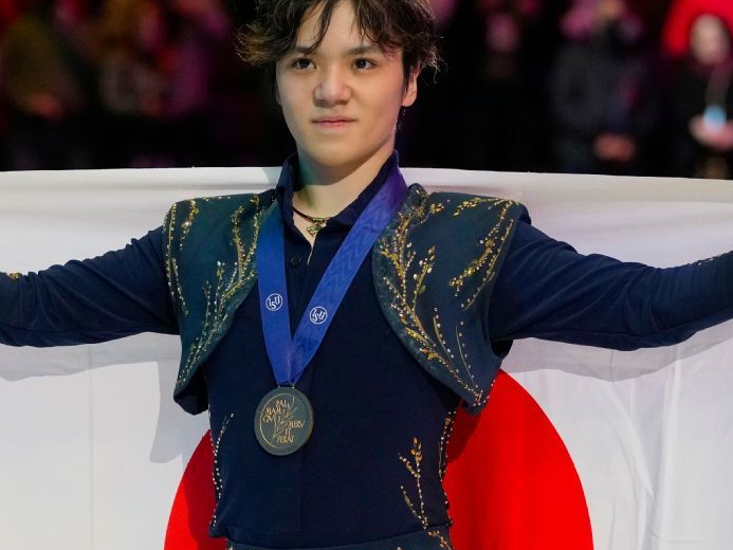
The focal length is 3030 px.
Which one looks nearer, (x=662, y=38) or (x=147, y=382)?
(x=147, y=382)

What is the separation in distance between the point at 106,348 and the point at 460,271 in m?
1.21

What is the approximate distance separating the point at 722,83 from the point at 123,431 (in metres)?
7.14

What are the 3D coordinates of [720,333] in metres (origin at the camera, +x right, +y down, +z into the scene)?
(0.60, 0.10, 5.16)

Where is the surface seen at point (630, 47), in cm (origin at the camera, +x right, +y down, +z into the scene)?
(111, -96, 1276)

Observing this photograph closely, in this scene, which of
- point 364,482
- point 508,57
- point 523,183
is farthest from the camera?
point 508,57

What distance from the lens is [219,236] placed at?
464 cm

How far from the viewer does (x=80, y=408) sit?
5.48 m

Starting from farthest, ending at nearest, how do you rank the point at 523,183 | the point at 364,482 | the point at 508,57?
1. the point at 508,57
2. the point at 523,183
3. the point at 364,482

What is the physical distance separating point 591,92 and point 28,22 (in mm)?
2472

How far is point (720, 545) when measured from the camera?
5.13 m

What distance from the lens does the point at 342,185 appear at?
4580 millimetres

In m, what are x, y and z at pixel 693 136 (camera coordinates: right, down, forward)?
(1.32, -0.56, 12.21)

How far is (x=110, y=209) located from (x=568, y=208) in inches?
31.9

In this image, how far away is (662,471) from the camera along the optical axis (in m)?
5.22

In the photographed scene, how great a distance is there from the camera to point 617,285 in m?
4.45

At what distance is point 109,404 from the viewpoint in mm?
5483

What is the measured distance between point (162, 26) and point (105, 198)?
8041 millimetres

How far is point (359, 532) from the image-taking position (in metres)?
4.30

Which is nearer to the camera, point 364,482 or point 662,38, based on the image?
point 364,482

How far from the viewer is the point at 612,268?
4487 millimetres

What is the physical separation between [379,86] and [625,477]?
112cm
